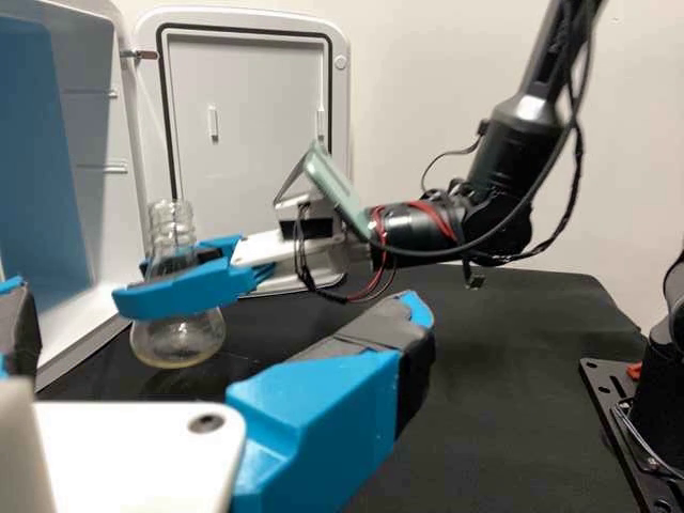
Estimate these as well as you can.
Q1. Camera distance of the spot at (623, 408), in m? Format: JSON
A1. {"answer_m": 0.407}

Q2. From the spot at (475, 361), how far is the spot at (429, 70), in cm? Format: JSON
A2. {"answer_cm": 43.2}

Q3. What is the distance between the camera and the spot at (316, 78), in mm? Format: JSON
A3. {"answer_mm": 613}

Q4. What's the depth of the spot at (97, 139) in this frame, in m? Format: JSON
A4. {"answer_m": 0.556}

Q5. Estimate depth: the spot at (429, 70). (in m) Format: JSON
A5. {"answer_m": 0.704}

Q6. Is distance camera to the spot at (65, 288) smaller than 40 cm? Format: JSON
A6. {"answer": false}

